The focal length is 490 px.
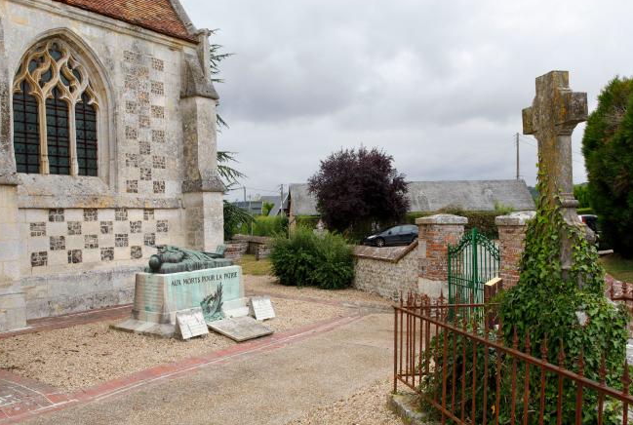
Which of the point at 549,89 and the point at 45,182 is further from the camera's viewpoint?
the point at 45,182

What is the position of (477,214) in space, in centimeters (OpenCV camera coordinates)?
(928, 15, 2836)

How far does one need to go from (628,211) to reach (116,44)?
1257cm

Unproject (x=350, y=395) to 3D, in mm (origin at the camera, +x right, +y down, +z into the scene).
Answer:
(368, 1983, 5221)

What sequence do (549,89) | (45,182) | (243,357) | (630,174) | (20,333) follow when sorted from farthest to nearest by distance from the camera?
(630,174) > (45,182) > (20,333) > (243,357) > (549,89)

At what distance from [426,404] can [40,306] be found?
809 cm

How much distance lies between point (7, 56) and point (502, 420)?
9861 millimetres

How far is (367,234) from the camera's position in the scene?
89.7 ft

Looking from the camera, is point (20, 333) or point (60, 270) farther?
point (60, 270)

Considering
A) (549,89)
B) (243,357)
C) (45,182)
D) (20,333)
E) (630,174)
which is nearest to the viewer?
(549,89)

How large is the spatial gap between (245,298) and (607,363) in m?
6.80

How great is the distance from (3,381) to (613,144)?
531 inches

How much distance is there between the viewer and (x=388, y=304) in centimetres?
1100

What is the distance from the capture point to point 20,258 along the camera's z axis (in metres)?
8.98

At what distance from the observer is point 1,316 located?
806 cm

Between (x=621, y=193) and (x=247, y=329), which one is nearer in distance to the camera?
(x=247, y=329)

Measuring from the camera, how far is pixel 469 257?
8.96 meters

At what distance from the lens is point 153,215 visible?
1129cm

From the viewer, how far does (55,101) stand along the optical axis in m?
10.0

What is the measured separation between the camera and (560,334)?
3.18 meters

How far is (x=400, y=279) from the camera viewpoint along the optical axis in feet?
36.5

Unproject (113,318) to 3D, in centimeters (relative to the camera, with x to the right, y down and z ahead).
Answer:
(-395, 206, 926)

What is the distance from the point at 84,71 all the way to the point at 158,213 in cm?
346
